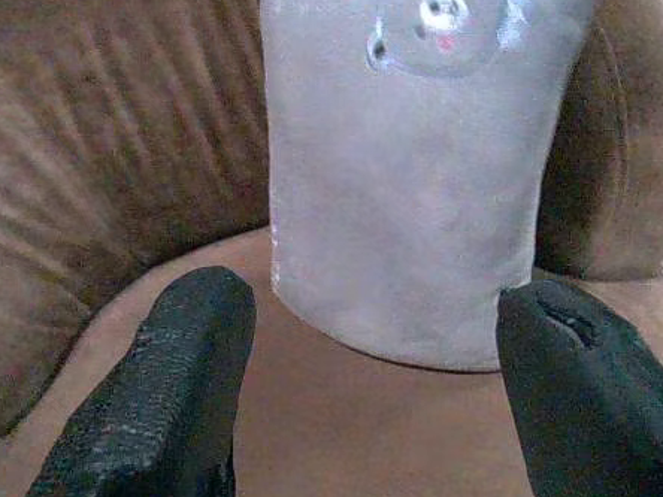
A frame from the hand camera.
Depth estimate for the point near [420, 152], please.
37.3 centimeters.
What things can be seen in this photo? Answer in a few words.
Pale grey object, two gripper fingers, brown upholstery
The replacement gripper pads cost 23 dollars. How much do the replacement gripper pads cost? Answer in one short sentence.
The replacement gripper pads cost 23 dollars.
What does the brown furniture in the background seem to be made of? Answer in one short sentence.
It seems to be covered in leather or a suede-like material.
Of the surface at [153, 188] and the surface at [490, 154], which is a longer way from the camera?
The surface at [153, 188].
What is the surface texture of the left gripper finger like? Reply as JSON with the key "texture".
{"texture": "ridged"}
